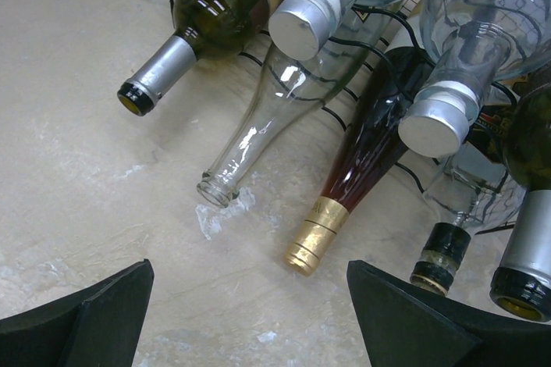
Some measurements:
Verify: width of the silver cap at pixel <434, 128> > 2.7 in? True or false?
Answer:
False.
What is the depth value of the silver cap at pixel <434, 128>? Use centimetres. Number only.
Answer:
17.7
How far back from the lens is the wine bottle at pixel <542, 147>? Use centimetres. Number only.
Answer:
20.3
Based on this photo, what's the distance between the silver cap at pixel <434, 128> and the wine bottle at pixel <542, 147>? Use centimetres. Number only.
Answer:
8.4
